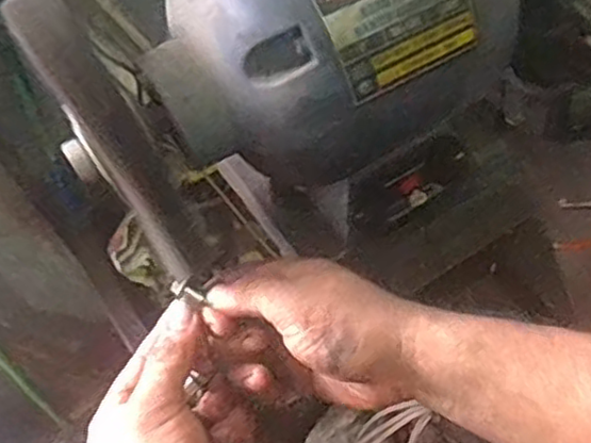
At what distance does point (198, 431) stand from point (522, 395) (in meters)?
0.163

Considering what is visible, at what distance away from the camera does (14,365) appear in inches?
54.74

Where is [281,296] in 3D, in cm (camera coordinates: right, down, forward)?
(-0.6, 3.8, 36.0)

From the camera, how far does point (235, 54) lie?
13.47 inches

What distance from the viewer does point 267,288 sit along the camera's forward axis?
14.34 inches

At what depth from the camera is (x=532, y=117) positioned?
2.672 feet

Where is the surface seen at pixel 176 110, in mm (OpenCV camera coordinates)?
(-55, -53, 372)

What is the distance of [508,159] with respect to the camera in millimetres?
803

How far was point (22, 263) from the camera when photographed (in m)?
1.343

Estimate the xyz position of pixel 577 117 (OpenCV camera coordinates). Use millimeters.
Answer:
(332, -123, 809)

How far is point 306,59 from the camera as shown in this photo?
34.1cm

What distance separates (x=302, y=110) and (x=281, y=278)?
85mm

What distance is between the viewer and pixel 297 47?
34.0 cm

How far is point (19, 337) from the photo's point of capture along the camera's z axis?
1.396m
